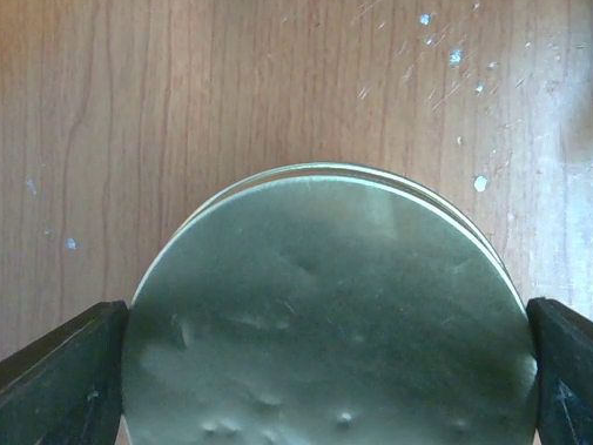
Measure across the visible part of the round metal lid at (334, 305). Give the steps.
Physical size ≈ 7.5 cm
Endpoints: (134, 305), (521, 305)
Size in the image = 521 - 134 = 387 px
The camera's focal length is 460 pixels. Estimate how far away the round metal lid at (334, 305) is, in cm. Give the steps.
Distance from the camera = focal length · physical size / size in the image = 460 · 7.5 / 387 = 8.9 cm
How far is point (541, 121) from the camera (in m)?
0.14
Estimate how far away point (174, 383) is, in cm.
8.9
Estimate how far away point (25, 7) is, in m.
0.15
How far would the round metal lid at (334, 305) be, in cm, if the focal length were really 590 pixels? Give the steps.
Distance from the camera = focal length · physical size / size in the image = 590 · 7.5 / 387 = 11.4 cm
